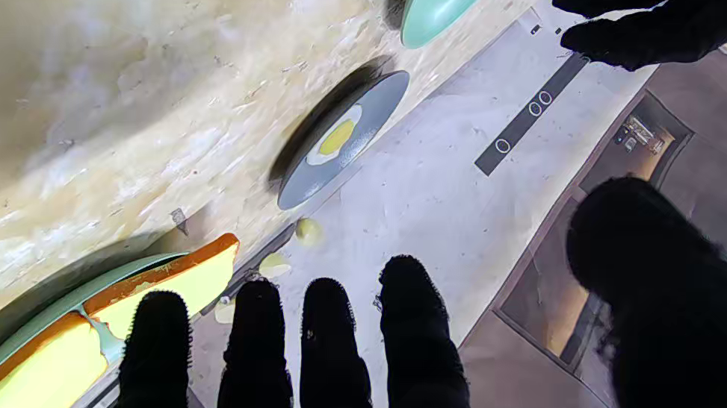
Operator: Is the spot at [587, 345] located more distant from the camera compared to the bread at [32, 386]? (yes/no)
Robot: Yes.
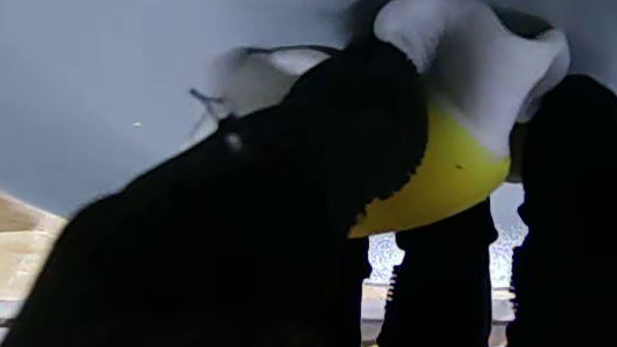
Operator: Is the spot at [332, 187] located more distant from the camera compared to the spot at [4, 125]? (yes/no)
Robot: No.
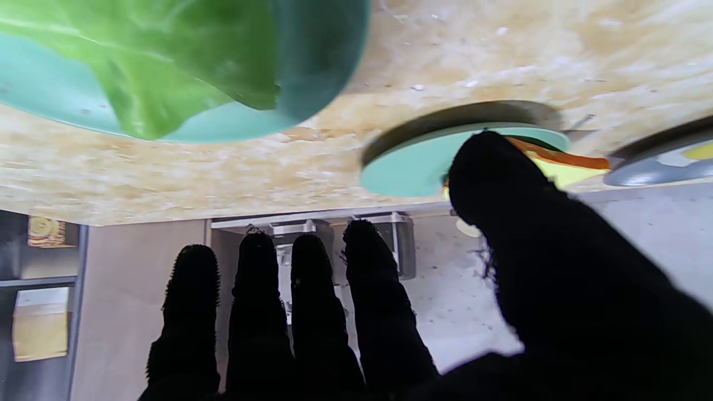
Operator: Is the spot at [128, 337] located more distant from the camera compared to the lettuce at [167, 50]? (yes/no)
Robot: Yes.
